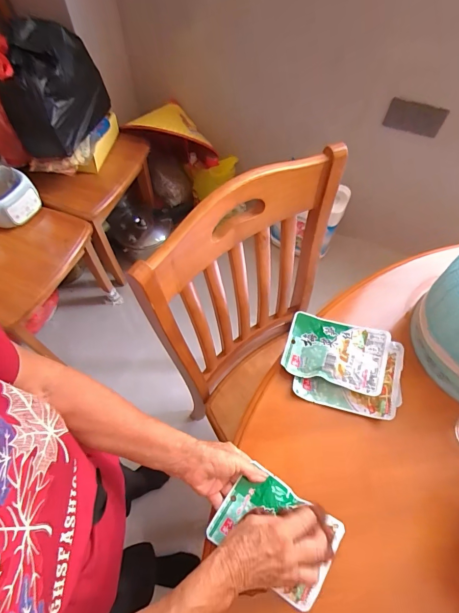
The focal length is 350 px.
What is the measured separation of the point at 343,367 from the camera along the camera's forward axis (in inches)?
21.02

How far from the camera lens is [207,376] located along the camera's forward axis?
31.92 inches

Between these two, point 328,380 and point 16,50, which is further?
point 16,50

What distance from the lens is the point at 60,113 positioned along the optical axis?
1057 millimetres

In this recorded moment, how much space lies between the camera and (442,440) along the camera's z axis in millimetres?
497

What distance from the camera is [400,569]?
418 millimetres

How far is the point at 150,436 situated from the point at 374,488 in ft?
1.026

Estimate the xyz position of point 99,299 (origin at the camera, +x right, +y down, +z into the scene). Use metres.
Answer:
(-0.550, -0.022, 1.464)

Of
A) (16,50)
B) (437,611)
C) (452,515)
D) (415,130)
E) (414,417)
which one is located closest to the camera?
(437,611)

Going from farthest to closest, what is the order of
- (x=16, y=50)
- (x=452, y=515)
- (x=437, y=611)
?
(x=16, y=50) > (x=452, y=515) > (x=437, y=611)

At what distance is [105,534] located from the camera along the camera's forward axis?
38.3 centimetres

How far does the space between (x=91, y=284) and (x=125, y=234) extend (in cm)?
27.6

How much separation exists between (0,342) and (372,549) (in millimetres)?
494

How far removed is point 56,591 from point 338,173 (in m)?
0.669

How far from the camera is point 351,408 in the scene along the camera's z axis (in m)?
0.516

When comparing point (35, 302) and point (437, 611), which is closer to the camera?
point (437, 611)

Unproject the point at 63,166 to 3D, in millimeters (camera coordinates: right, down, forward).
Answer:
(-527, -434, 1131)

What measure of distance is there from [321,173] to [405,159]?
1348 millimetres

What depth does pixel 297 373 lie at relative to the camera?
542 millimetres

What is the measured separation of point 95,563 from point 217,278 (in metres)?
0.456

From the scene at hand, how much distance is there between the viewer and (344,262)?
1930 millimetres

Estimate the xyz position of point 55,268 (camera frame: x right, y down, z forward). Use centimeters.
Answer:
(-50.2, -10.4, 100.6)

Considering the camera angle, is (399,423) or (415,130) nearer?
(399,423)
